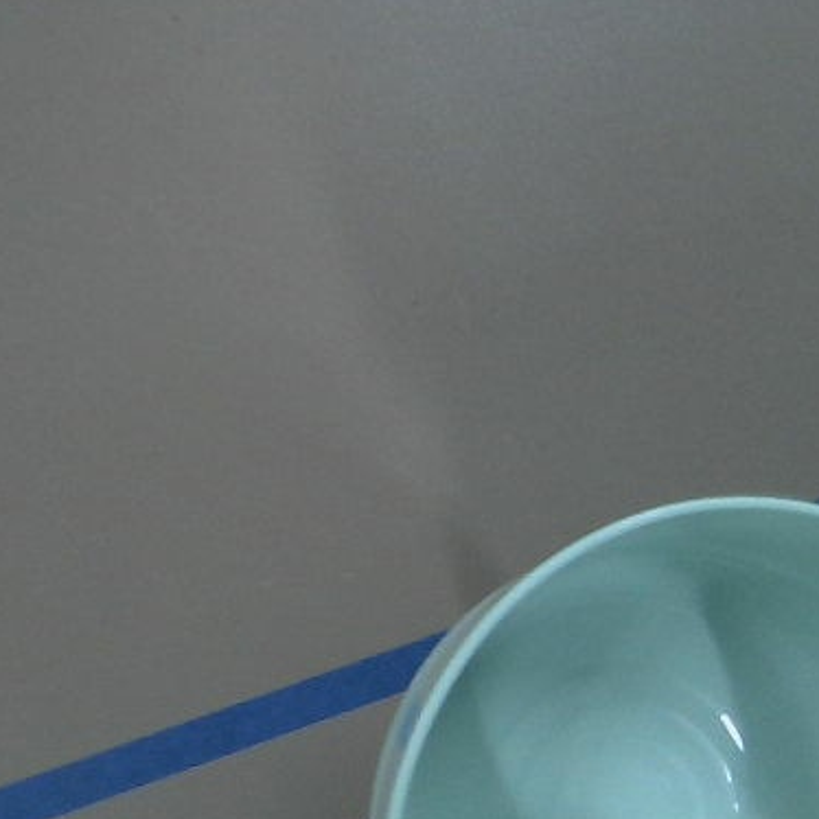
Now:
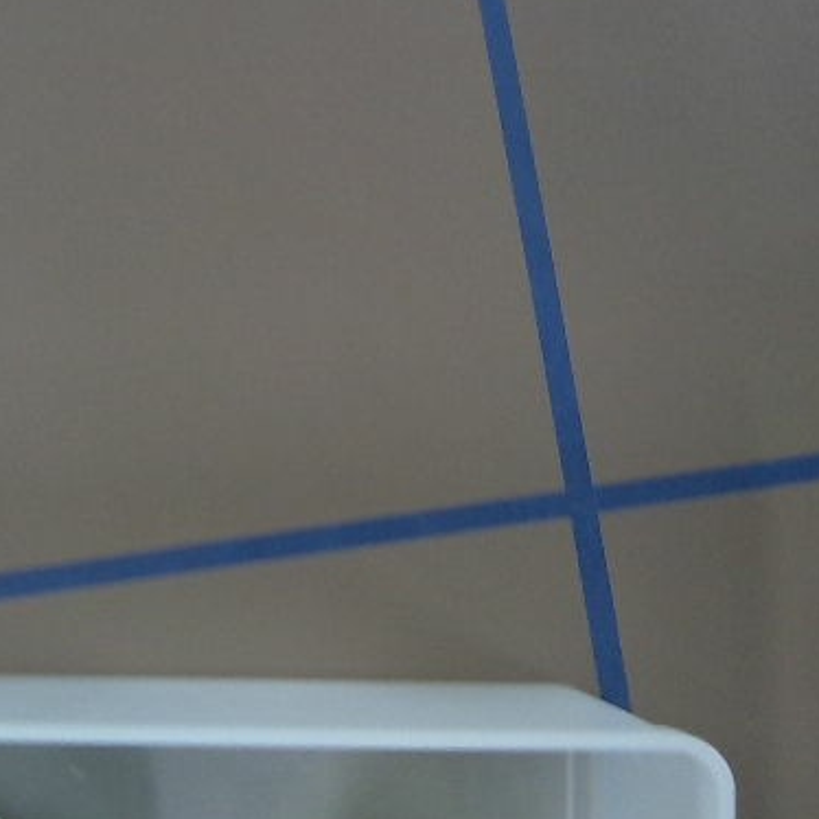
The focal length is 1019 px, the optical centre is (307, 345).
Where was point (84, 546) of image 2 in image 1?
out of view
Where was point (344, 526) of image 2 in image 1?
out of view
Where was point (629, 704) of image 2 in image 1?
out of view
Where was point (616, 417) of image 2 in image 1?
out of view
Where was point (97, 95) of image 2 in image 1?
out of view
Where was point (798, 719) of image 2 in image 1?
out of view
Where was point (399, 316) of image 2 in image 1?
out of view
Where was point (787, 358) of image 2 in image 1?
out of view
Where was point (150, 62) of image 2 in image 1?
out of view
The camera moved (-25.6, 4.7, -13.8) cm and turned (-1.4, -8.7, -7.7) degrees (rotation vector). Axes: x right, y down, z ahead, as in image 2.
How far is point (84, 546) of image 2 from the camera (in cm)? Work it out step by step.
In image 1: out of view, so can't triangulate
Estimated depth ≈ 36.8 cm
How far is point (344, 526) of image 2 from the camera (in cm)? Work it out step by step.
In image 1: out of view, so can't triangulate
Estimated depth ≈ 36.7 cm
